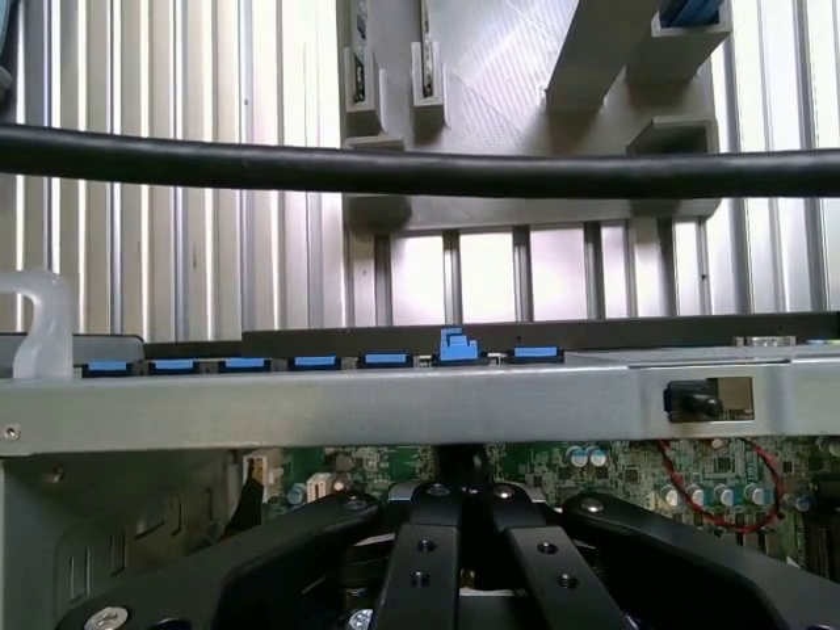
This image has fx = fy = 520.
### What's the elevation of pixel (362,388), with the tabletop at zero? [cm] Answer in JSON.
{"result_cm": 17.0}

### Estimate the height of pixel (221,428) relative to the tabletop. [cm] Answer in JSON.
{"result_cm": 16.9}

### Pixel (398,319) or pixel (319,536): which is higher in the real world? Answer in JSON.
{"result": "pixel (319,536)"}

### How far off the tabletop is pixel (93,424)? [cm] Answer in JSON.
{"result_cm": 16.9}

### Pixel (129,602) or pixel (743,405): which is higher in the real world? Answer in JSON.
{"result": "pixel (129,602)"}

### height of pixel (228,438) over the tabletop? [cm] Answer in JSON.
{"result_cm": 16.9}

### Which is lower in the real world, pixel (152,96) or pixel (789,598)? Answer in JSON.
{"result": "pixel (152,96)"}

